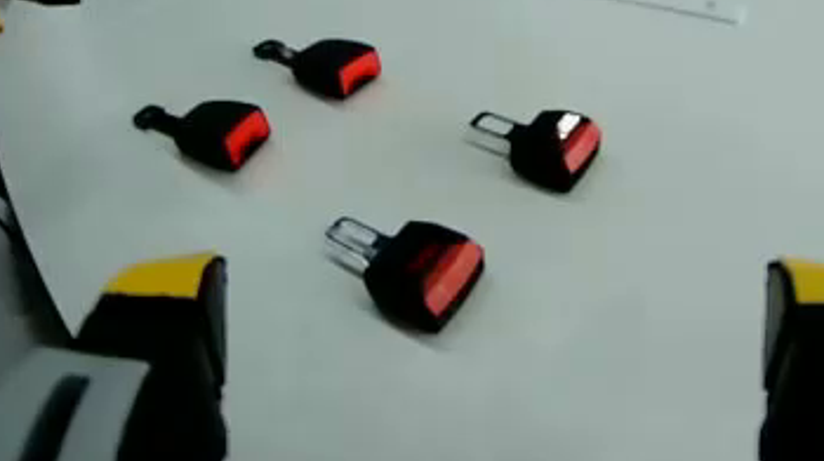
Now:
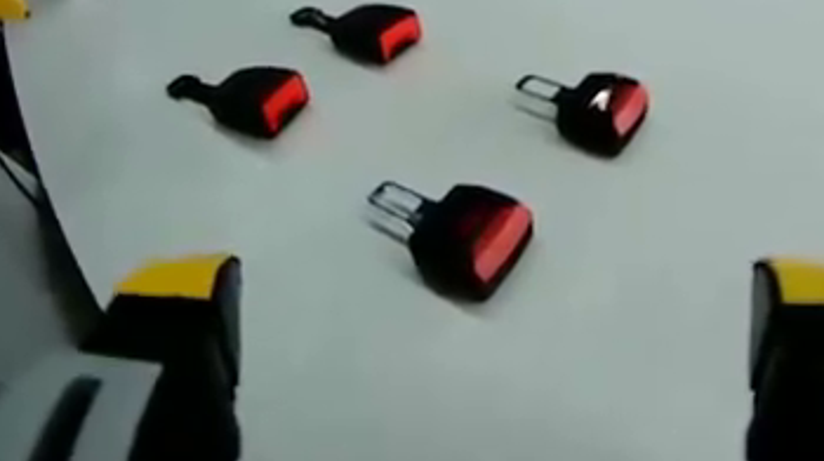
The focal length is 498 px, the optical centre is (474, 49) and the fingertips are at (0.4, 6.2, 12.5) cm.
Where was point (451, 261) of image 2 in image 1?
[404, 295]
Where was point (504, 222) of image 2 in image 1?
[455, 257]
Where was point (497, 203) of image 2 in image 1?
[449, 239]
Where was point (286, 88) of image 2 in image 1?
[247, 122]
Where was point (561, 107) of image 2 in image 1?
[514, 143]
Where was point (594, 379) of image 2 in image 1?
[547, 409]
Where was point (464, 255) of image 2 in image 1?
[416, 289]
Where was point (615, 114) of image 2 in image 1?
[566, 150]
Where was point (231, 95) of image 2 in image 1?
[195, 127]
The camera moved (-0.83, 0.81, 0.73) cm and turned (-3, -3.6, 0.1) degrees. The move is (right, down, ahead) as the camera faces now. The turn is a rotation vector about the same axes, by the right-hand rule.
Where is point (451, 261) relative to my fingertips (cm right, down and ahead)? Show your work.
In image 1: (404, 295)
Lens distortion: too large to triangulate
Depth by eye ≈ 20.9 cm
Right of the camera ≈ -1.0 cm
Down from the camera ≈ 9.5 cm
Offset = (right, down, depth) - fingertips = (-1.0, 9.5, 20.9) - (0.4, 6.2, 12.5) = (-1.4, 3.3, 8.4) cm
If I closed now, would that point be between the fingertips? no
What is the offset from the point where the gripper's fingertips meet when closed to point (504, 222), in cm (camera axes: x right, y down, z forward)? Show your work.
In image 1: (455, 257)
Lens distortion: too large to triangulate
Depth by eye ≈ 22.1 cm
Right of the camera ≈ 1.4 cm
Down from the camera ≈ 8.0 cm
Offset = (right, down, depth) - fingertips = (1.4, 8.0, 22.1) - (0.4, 6.2, 12.5) = (1.0, 1.8, 9.6) cm
If I closed now, would that point be between the fingertips? no
